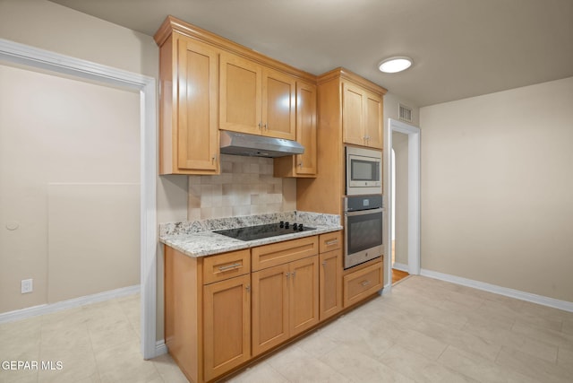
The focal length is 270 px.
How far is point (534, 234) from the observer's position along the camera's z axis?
3.12 metres

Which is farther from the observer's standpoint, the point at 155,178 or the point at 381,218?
the point at 381,218

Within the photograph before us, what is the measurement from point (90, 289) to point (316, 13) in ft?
11.8

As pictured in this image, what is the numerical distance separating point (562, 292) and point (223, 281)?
12.0ft

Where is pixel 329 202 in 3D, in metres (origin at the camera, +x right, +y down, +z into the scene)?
(0.45, 0.11, 2.78)

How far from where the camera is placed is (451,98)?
3.57m

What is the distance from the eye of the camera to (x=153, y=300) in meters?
2.07

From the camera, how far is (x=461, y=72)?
2.77m

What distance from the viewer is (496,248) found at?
3.37 metres

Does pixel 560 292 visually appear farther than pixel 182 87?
Yes

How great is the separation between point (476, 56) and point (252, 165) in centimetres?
229

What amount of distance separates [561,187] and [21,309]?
19.0 feet

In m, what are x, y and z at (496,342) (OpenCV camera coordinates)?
(1.80, 1.29, 2.31)

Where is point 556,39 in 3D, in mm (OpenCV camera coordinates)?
(2165, -1214, 2154)

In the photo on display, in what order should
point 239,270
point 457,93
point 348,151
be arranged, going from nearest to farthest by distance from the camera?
point 239,270, point 348,151, point 457,93

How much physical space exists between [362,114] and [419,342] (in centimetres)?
225

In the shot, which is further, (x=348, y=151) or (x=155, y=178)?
(x=348, y=151)

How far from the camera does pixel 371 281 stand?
10.0 ft

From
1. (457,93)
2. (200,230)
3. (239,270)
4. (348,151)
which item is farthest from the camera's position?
(457,93)

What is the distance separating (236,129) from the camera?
2.18 m

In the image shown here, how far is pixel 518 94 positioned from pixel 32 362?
5.39m

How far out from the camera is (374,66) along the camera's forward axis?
8.70ft

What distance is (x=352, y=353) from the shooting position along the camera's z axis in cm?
213
